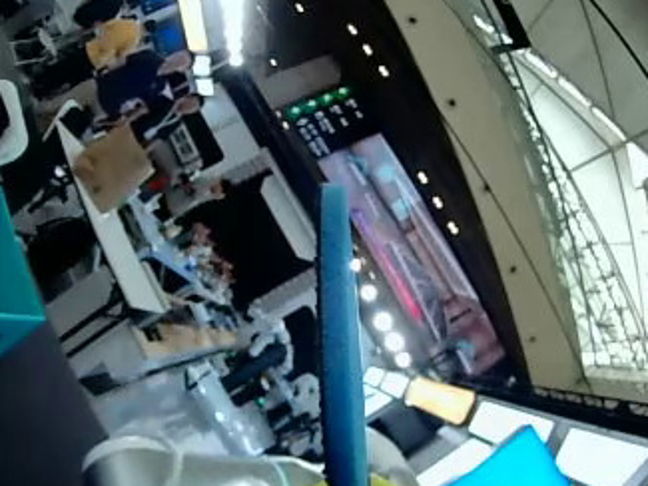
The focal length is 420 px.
Find the depth of point x=42, y=54. Roughly is fine.
Answer: That's 3.6 m.
Give me the depth of point x=68, y=267. Roughly is fine.
Answer: Close to 2.4 m.
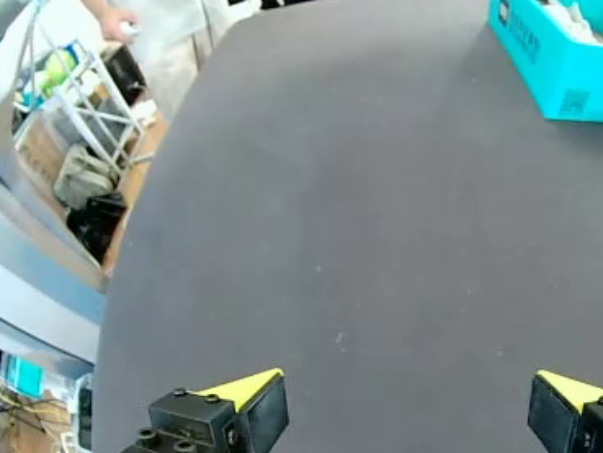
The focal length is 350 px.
Find the depth of point x=286, y=233. Roughly is fine.
Answer: That's 0.4 m.
Give me the depth of point x=425, y=309. Roughly is fine.
Answer: Close to 0.3 m.
